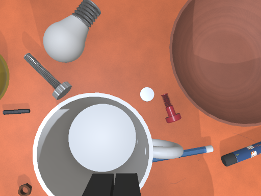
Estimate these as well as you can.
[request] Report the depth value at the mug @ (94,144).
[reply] 0.270 meters
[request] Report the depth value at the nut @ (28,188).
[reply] 0.259 meters
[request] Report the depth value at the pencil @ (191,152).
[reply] 0.273 meters
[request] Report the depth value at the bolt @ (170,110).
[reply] 0.269 meters
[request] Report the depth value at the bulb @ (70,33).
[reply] 0.239 meters
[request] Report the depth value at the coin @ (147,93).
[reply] 0.281 meters
